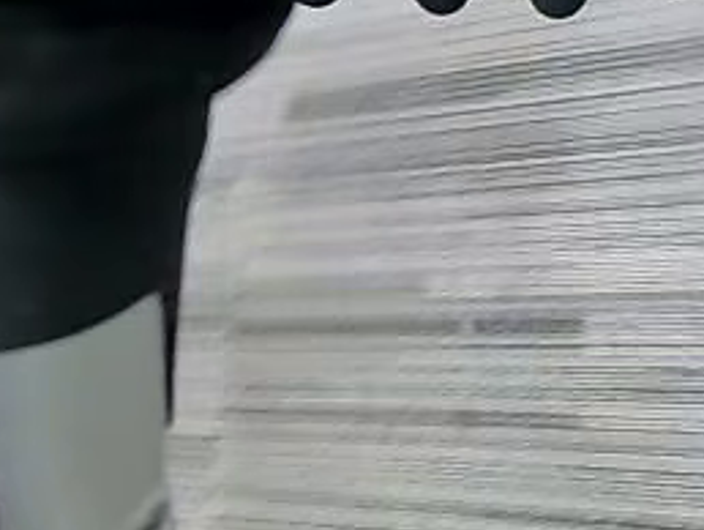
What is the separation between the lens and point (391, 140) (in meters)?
0.765

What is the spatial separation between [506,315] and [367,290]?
133 millimetres

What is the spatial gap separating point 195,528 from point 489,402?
1.005 ft

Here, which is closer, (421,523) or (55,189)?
(55,189)

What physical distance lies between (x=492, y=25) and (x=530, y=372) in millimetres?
299

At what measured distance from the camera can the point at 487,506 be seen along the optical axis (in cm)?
66.4

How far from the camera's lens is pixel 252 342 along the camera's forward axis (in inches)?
32.11

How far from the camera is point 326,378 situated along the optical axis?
76.4 centimetres

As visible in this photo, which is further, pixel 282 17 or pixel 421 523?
pixel 421 523

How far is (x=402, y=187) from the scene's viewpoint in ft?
2.460

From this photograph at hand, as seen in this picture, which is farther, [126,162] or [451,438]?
[451,438]

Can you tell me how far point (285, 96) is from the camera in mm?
843

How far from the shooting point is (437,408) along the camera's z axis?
27.53 inches

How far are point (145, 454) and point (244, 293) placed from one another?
74.7cm

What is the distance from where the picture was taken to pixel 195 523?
32.15 inches

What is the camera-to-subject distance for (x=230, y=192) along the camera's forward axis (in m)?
0.862

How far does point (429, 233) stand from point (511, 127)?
0.114 metres

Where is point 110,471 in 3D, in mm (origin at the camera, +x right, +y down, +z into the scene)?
(-21, 18, 84)

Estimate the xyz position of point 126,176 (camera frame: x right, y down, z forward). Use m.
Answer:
(-0.017, -0.007, 0.071)

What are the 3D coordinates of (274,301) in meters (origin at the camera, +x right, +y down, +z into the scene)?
(-0.068, 0.032, 0.808)

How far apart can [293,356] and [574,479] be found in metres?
0.276
